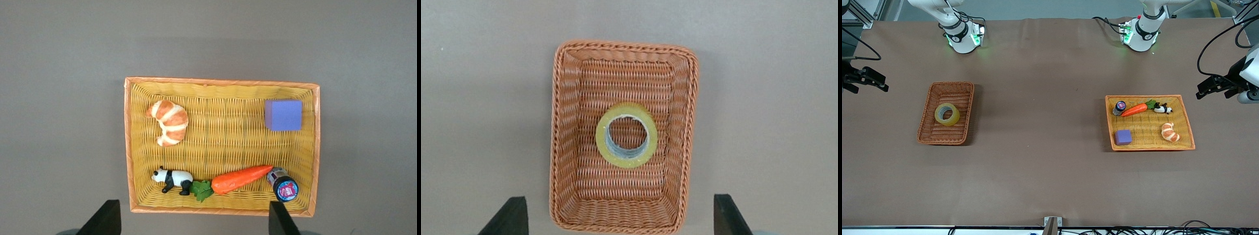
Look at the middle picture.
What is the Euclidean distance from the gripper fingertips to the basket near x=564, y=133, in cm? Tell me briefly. About 42.0 cm from the basket near x=564, y=133.
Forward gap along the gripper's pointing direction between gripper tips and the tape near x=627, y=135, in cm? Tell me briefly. Close to 43.2 cm.
